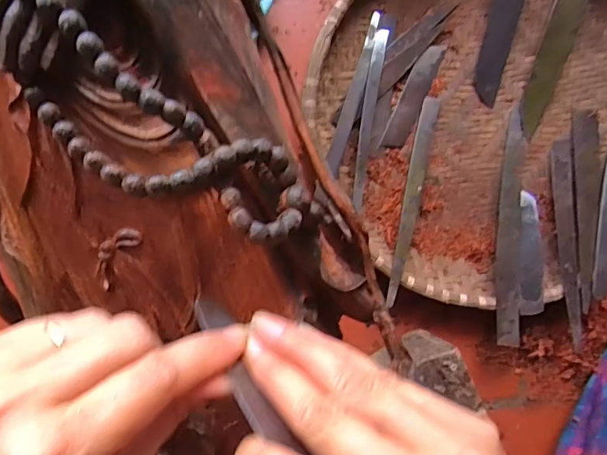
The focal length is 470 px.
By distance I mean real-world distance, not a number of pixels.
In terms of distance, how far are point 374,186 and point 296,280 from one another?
23.4 cm

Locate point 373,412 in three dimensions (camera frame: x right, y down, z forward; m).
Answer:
(0.023, 0.064, 0.162)

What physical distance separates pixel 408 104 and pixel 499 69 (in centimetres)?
9.1

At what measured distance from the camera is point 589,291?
0.441 metres

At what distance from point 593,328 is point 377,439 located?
39.8 cm

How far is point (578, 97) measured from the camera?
0.473m

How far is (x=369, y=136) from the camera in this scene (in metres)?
0.435

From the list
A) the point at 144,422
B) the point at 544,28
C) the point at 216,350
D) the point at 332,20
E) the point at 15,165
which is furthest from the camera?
the point at 544,28

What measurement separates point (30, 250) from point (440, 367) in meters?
0.300

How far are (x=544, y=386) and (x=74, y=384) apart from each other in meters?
0.454

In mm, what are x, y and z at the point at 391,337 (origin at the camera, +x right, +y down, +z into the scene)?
(51, 65, 279)

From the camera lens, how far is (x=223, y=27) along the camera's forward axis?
8.05 inches

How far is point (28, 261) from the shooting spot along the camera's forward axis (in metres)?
0.202

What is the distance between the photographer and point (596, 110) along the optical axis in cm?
47.3

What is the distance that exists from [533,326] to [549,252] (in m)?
0.071

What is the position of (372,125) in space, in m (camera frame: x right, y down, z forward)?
(0.061, -0.092, 0.439)

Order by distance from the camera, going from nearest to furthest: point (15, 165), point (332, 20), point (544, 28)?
point (15, 165), point (332, 20), point (544, 28)

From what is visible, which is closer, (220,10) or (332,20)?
(220,10)

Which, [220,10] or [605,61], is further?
[605,61]

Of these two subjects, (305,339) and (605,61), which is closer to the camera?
(305,339)

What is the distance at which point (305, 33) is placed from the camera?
0.452m

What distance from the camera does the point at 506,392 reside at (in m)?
0.459

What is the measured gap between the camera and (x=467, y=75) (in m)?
0.464
